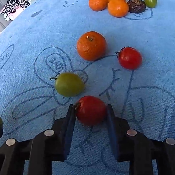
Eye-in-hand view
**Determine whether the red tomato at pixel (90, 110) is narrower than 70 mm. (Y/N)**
Y

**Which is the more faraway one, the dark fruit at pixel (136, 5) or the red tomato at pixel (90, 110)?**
the dark fruit

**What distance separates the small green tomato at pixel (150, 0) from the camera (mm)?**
209 mm

